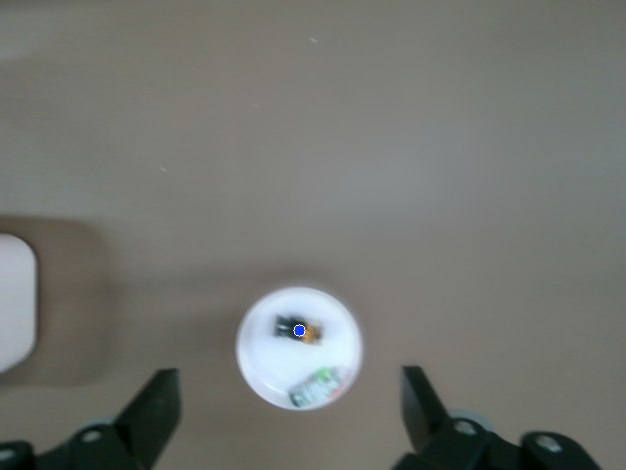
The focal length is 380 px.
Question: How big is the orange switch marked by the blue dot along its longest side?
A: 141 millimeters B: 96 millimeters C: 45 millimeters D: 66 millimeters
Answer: D: 66 millimeters

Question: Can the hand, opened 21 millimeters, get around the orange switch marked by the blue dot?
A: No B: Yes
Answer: A: No

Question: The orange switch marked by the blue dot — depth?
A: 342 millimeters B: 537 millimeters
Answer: B: 537 millimeters

